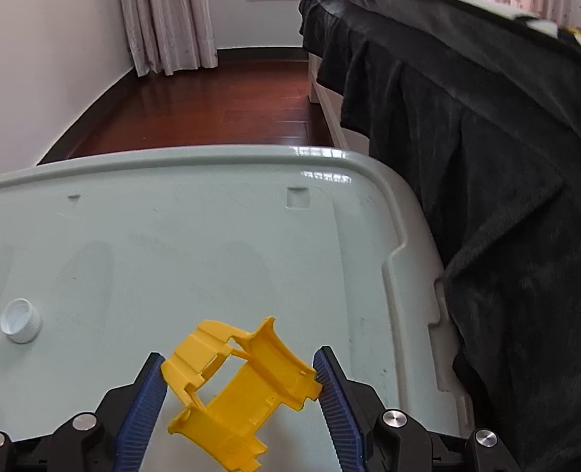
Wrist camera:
- Is the camera more than 0.3 m away from the spot at (467, 45)? (Y/N)
- N
- Is the camera more than 0.9 m away from the spot at (196, 114)? (Y/N)
- Y
- Is the camera more than 0.3 m away from the spot at (509, 304)? (Y/N)
- N
- Is the camera more than 0.2 m away from the spot at (398, 168)? (Y/N)
- Y
- Is the camera more than 0.43 m away from the spot at (59, 171)? (Y/N)
- N
